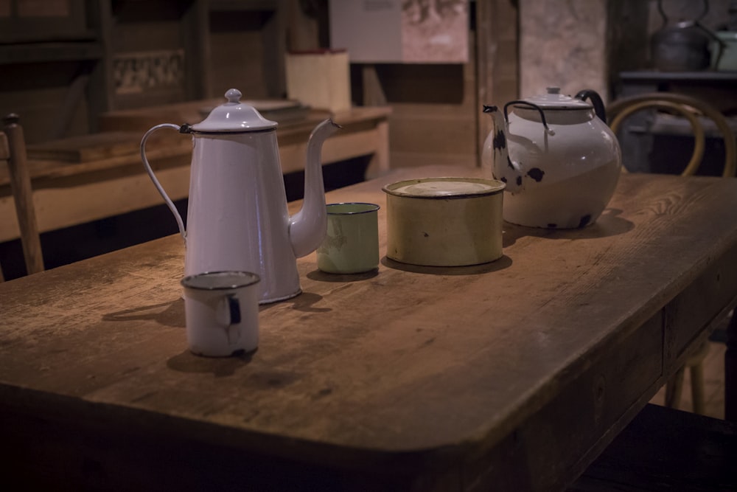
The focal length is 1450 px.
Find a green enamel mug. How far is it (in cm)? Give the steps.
Location: (350, 239)
Opposite edges: (340, 273), (361, 203)
Size in the image = sqrt((361 - 340)**2 + (273 - 203)**2) = 73 px
Actual size ~ 9.1 cm
Distance = focal length * actual size / size in the image = 1450 * 9.1 / 73 = 180.8 cm
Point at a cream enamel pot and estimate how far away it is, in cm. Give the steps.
Location: (444, 220)
Opposite edges: (388, 222), (501, 219)
Size in the image = sqrt((501 - 388)**2 + (222 - 219)**2) = 113 px
Actual size ~ 14.2 cm
Distance = focal length * actual size / size in the image = 1450 * 14.2 / 113 = 182.2 cm
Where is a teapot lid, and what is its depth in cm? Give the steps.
Location: (233, 117)
Opposite edges: (191, 125), (276, 122)
Size in the image = sqrt((276 - 191)**2 + (125 - 122)**2) = 85 px
Actual size ~ 9.7 cm
Distance = focal length * actual size / size in the image = 1450 * 9.7 / 85 = 165.5 cm
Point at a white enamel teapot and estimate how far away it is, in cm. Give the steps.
Location: (247, 199)
Opposite edges: (217, 106), (281, 299)
Size in the image = sqrt((281 - 217)**2 + (299 - 106)**2) = 203 px
Actual size ~ 23.4 cm
Distance = focal length * actual size / size in the image = 1450 * 23.4 / 203 = 167.1 cm
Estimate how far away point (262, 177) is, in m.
1.670
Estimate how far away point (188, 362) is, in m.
1.502
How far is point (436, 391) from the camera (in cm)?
140.9
